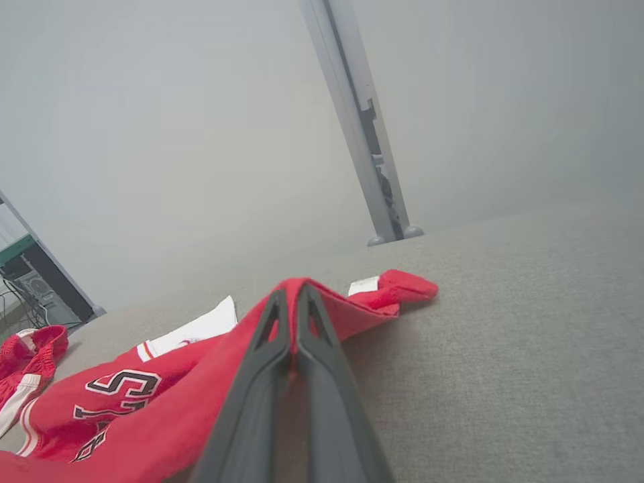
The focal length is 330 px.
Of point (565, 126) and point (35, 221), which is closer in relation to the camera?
point (565, 126)

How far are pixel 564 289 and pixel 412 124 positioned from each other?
410 mm

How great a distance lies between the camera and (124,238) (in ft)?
2.587

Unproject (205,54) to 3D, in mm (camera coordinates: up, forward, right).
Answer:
(336, 566, -207)

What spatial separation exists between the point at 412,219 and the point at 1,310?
169.6 centimetres

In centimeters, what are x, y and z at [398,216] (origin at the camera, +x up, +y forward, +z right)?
(5.0, 67.8, 15.2)

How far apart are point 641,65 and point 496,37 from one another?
20.2 centimetres

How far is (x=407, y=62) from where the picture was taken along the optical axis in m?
0.540

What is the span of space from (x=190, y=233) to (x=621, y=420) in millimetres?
757

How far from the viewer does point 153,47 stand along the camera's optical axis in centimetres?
56.6

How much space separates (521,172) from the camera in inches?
23.28

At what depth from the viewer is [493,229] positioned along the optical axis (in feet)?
1.178

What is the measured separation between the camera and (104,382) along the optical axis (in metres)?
0.259

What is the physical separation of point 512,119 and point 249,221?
20.32 inches

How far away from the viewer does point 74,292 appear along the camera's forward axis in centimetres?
122.9

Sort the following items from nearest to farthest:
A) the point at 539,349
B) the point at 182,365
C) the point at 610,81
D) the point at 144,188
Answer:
the point at 539,349 < the point at 182,365 < the point at 610,81 < the point at 144,188

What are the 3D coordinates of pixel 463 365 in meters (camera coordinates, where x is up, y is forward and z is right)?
(-0.081, 0.224, 0.092)

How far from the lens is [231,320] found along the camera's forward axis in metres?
0.359

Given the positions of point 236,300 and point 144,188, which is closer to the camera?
point 236,300

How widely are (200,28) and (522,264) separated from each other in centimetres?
59.8

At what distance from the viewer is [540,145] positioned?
0.564m

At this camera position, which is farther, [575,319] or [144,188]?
[144,188]

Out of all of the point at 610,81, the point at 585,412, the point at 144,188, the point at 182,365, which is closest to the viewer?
the point at 585,412
